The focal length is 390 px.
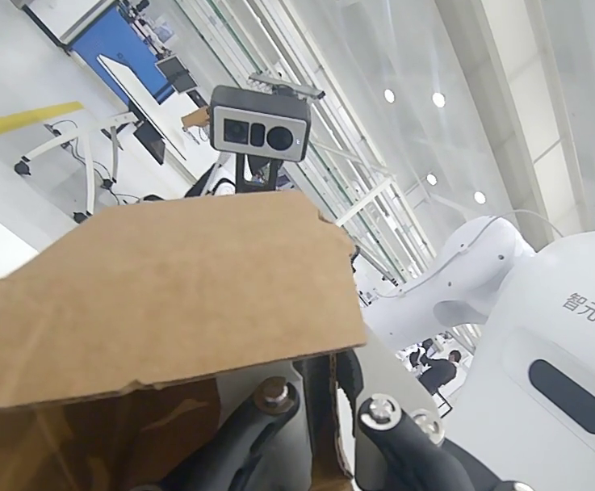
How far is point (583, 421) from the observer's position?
0.714ft

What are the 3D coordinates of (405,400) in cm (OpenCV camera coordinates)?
(2.7, 3.8, 9.0)

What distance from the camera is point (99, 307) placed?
86 millimetres

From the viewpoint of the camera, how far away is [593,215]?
14.654 ft

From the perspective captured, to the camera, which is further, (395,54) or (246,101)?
(395,54)

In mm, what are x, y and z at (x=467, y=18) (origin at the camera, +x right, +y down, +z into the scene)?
(1830, -2463, 4377)

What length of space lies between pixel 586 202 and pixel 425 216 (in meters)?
2.312

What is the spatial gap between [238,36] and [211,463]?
6.716m

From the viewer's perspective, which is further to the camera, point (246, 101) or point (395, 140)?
point (395, 140)

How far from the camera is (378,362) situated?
0.341 feet

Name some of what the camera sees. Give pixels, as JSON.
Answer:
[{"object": "cardboard wall", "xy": [335, 462]}]

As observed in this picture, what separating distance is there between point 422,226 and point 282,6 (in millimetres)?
3752

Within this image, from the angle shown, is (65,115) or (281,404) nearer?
(281,404)

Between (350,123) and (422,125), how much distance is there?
46.63 inches

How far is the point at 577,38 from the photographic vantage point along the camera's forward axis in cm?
358.3

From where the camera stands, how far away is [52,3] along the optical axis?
16.439ft

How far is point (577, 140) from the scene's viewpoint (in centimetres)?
416.6

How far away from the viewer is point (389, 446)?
0.076 meters
